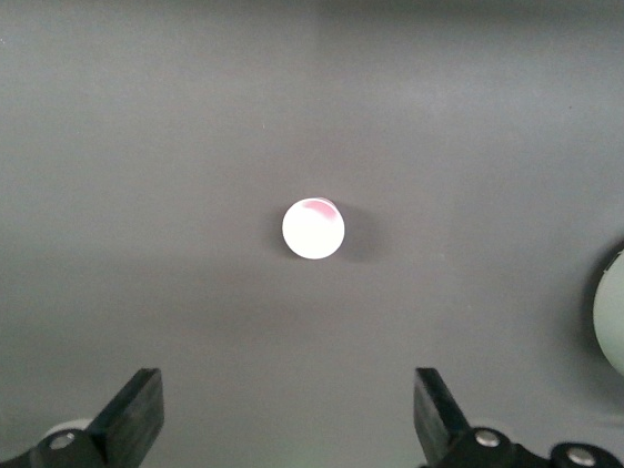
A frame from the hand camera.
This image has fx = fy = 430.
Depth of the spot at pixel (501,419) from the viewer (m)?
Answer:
~0.647 m
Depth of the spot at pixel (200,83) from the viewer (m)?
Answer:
~0.591 m
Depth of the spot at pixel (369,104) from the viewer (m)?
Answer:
~0.576 m
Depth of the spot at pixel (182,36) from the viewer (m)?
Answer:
~0.581 m
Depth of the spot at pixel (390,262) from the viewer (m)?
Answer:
~0.616 m
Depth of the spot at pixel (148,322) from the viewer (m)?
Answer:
~0.668 m
